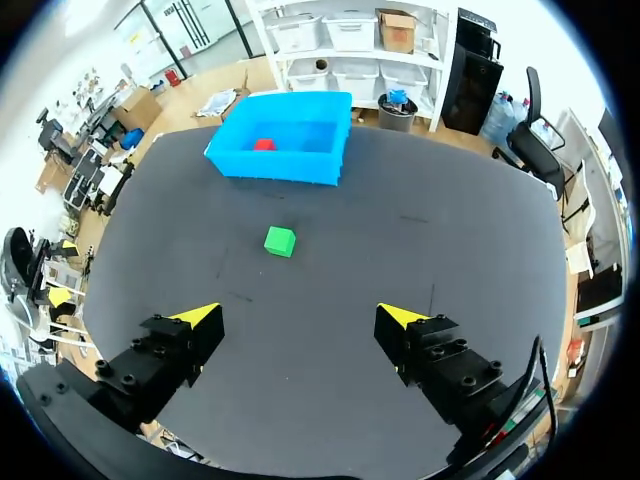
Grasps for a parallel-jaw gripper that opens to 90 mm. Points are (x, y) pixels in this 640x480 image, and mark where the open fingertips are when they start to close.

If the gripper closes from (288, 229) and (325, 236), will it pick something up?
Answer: No

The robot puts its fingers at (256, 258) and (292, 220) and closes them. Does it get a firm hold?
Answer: Yes

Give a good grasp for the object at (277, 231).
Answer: [[268, 257], [297, 231]]

